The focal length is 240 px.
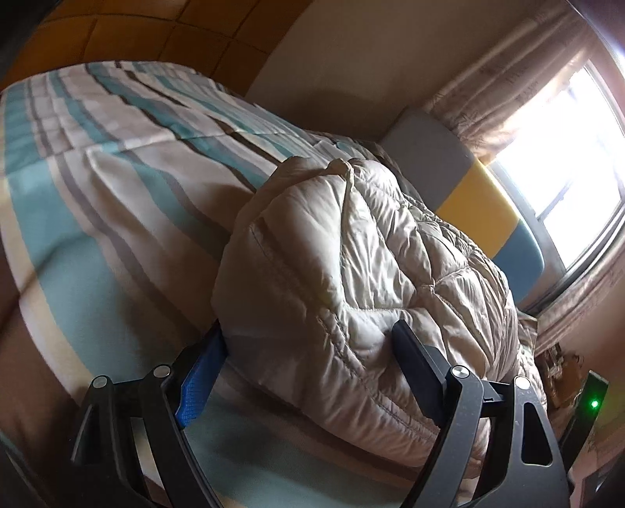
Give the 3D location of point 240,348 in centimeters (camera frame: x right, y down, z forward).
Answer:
(-3.3, 3.9, 10.1)

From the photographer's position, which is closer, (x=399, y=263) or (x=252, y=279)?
(x=252, y=279)

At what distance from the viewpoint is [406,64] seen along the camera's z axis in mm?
894

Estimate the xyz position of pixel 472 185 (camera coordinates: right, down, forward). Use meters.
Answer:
(0.692, -0.329, 0.847)

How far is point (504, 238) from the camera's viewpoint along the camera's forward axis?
871 mm

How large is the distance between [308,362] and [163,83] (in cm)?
52.1

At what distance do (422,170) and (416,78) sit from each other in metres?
0.592

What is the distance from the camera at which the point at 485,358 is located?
115 millimetres

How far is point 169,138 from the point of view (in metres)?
0.206

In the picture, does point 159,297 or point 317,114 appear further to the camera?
point 317,114

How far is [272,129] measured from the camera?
0.380 m

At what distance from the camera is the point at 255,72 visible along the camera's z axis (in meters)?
1.182

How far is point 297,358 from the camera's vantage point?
0.089m

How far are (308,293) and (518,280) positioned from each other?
134.4cm

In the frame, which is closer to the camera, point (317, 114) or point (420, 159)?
point (420, 159)

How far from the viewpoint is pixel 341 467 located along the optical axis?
0.320ft

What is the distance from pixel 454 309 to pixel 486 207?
103.4 cm

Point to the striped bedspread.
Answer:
[97, 187]
